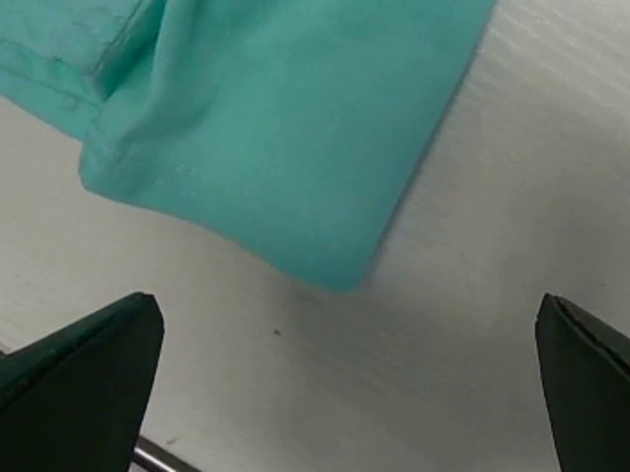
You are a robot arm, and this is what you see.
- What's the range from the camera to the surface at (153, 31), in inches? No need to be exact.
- 7in.
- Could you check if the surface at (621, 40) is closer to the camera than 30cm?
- Yes.
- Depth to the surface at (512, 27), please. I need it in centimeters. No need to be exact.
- 17cm.
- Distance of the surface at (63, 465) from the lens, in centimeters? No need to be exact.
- 11cm.
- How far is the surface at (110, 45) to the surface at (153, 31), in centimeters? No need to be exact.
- 1cm.
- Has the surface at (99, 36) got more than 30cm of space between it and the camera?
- No.
